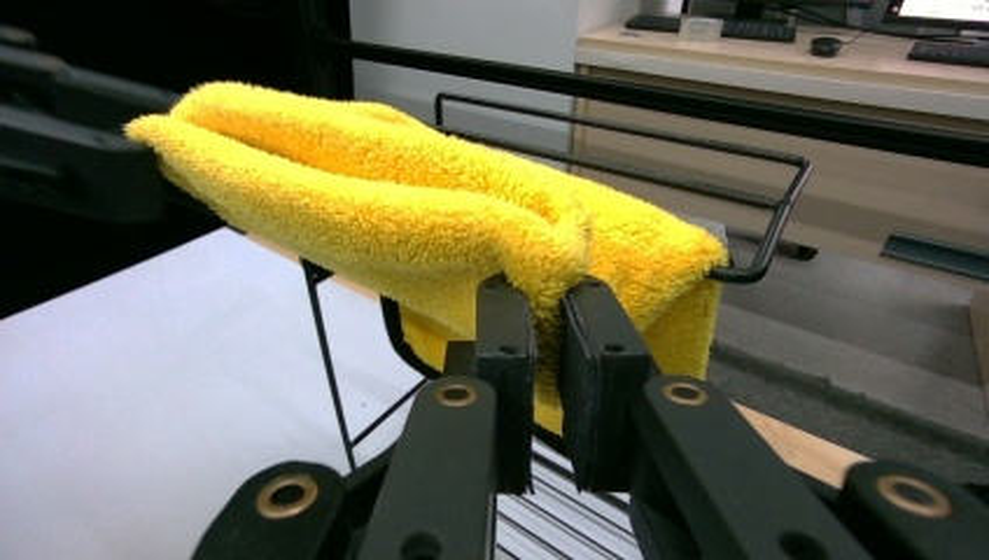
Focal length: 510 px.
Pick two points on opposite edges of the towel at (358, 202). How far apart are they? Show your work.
True span ≈ 17.2 cm
Edge pixels: (167, 112), (705, 367)
Apparent span = √((705 − 167)² + (367 − 112)²) = 595 px
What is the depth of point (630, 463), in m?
0.08
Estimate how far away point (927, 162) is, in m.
1.05
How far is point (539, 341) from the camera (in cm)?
9.8
